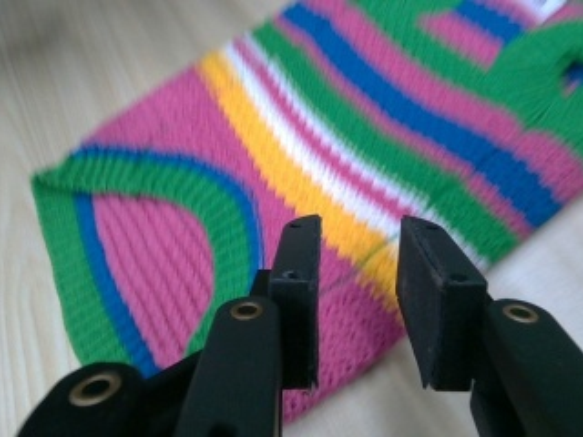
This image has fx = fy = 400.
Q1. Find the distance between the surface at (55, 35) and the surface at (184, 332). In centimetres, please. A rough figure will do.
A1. 23

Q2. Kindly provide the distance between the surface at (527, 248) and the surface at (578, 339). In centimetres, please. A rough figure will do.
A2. 3

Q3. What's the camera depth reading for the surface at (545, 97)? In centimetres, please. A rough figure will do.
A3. 14

